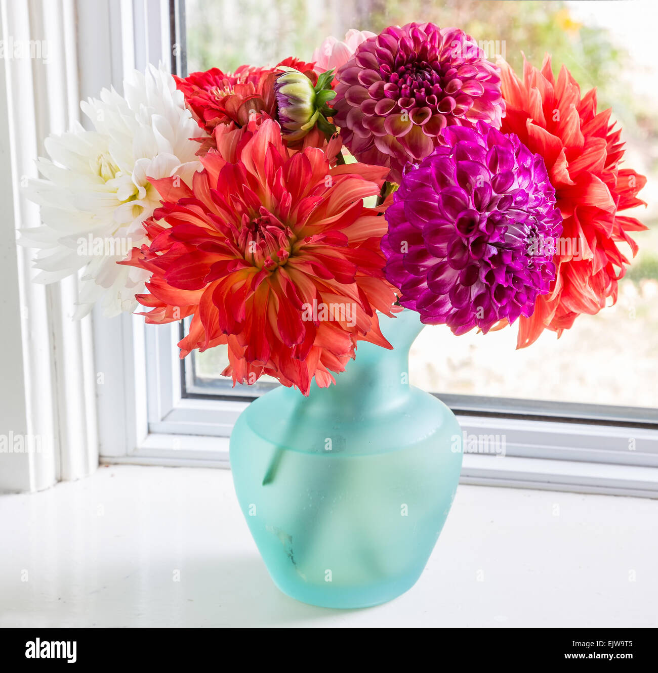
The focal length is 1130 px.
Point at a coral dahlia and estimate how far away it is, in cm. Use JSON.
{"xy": [576, 190], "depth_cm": 61.9}
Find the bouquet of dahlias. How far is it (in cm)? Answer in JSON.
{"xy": [303, 211], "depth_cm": 58.8}
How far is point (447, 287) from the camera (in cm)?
57.0
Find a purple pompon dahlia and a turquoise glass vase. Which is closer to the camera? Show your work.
Purple pompon dahlia: at (474, 231), depth ≈ 56.1 cm
Turquoise glass vase: at (350, 478), depth ≈ 68.9 cm
Depths: 56.1 < 68.9
Answer: purple pompon dahlia
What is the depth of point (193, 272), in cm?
58.3
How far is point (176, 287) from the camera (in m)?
0.589
